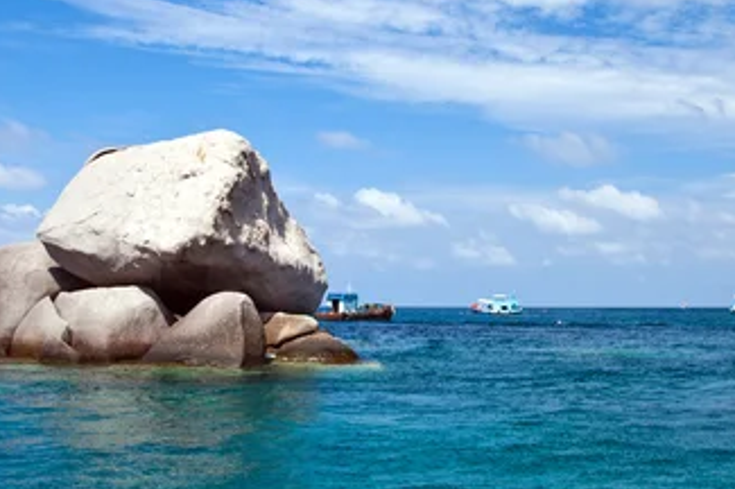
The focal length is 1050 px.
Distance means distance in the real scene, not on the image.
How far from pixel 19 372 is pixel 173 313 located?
6393mm

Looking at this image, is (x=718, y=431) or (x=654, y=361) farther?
(x=654, y=361)

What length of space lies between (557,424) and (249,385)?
29.3 ft

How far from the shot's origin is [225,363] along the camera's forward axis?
103ft

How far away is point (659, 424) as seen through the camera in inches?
873

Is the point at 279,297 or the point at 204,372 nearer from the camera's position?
the point at 204,372

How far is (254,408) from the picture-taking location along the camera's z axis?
75.8ft

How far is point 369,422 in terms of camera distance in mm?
21774

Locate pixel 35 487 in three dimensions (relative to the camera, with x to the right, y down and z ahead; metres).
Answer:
(-4.53, 3.32, 14.28)

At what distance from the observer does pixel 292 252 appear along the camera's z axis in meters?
37.1

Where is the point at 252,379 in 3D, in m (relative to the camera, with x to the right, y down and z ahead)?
(-3.22, 3.75, 29.27)

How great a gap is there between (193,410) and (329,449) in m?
5.40

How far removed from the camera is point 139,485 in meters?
14.7

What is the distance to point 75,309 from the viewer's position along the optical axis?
3286 centimetres

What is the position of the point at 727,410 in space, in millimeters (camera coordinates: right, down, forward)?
(8354, 3867, 24750)

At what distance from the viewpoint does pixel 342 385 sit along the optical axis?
29.0 m

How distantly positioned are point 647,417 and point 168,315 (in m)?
16.5

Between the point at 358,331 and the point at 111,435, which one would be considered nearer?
the point at 111,435

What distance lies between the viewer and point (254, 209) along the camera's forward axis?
35.3 meters

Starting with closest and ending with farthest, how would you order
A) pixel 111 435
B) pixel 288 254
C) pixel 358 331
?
pixel 111 435 → pixel 288 254 → pixel 358 331

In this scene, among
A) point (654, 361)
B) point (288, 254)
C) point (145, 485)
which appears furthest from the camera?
point (654, 361)

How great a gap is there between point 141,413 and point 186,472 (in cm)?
658

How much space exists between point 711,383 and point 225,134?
17379 millimetres
